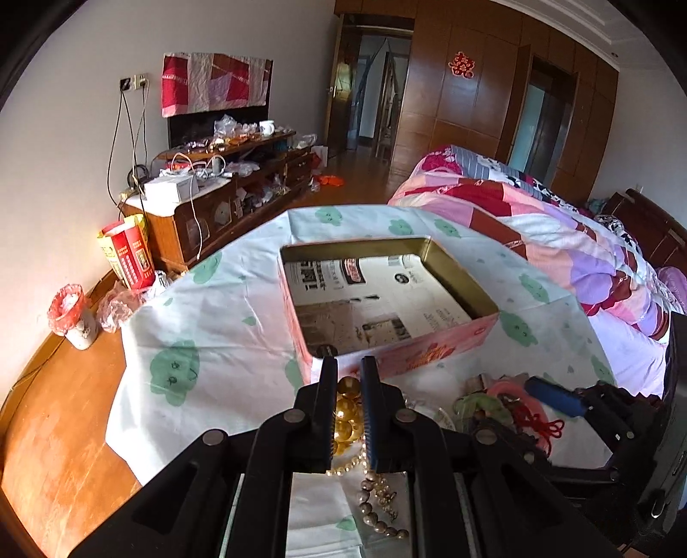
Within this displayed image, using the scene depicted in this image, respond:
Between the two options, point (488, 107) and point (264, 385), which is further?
point (488, 107)

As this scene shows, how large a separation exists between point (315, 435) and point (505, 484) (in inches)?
2.13

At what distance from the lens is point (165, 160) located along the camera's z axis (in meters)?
1.042

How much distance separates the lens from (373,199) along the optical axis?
219.3 cm

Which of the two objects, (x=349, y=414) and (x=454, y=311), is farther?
(x=454, y=311)

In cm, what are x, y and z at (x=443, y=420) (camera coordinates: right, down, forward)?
(8.0, 10.2, 19.0)

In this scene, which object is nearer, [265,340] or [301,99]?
[265,340]

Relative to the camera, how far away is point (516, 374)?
0.755 ft

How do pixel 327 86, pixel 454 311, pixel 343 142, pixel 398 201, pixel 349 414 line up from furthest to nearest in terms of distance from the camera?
pixel 343 142 > pixel 327 86 > pixel 398 201 > pixel 454 311 > pixel 349 414

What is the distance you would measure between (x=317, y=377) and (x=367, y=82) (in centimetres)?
513.3

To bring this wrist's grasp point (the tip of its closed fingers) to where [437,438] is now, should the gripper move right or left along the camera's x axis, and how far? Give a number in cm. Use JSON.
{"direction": "right", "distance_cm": 2.6}

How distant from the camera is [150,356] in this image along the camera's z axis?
0.566ft

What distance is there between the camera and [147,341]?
0.613 ft

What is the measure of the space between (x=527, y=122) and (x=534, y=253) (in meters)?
3.558

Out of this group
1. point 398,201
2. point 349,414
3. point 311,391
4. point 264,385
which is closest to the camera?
point 311,391

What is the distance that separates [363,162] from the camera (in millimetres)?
3314

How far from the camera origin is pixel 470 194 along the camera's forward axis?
82.5 centimetres

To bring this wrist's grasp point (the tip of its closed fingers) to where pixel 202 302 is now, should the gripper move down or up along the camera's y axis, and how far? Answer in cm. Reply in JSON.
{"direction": "up", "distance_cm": 2.8}

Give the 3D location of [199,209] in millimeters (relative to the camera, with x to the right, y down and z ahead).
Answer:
(-651, -384, 998)

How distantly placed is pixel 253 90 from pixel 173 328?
180.8 cm

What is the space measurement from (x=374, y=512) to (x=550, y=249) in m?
0.769

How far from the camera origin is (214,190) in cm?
104.5

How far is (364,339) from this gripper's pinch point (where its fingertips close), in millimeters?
118

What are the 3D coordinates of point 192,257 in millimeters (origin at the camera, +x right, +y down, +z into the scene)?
(-719, -180, 1079)

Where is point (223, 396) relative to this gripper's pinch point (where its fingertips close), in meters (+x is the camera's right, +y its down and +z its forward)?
(-0.091, 0.040, 0.040)

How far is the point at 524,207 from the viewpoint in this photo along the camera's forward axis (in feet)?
2.396

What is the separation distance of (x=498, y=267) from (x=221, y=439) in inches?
17.02
